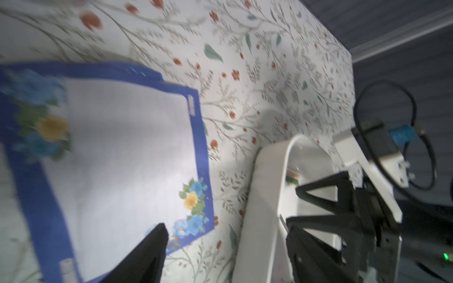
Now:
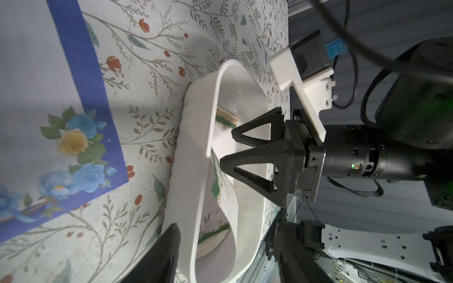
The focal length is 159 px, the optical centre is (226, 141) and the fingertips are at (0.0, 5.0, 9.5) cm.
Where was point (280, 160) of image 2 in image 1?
[348, 235]
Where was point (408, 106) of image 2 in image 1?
out of view
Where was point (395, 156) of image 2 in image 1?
out of view
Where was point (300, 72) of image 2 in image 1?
[365, 155]
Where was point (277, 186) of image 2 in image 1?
[346, 259]
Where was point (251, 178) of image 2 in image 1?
[318, 243]
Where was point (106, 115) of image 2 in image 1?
[208, 180]
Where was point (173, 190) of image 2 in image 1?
[244, 241]
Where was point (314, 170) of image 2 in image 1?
[389, 252]
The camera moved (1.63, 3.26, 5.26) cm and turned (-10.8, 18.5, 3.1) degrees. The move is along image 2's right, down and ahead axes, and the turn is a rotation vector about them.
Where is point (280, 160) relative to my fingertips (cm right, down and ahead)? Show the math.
In image 1: (348, 235)
Lens distortion: small, but non-square pixels can throw off triangulation
Estimated depth: about 15.0 cm
Right of the camera = (x - centre x) * depth / focal length = (280 - 226) * 15.0 / 159 = 5.1 cm
Down from the camera = (y - centre y) * depth / focal length = (160 - 141) * 15.0 / 159 = 1.8 cm
Offset = (right, down, depth) - fingertips = (5.1, 1.8, 15.0) - (0.0, 5.0, 9.5) = (5.1, -3.2, 5.5) cm
Between the fingers? no
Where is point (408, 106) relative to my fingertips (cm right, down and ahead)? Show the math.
In image 1: out of view, so can't triangulate
Estimated depth: about 12.1 cm
Right of the camera: about 14.0 cm
Down from the camera: about -2.5 cm
Offset = (right, down, depth) - fingertips = (14.0, -2.5, 12.1) - (0.0, 5.0, 9.5) = (14.0, -7.5, 2.6) cm
Between the fingers? no
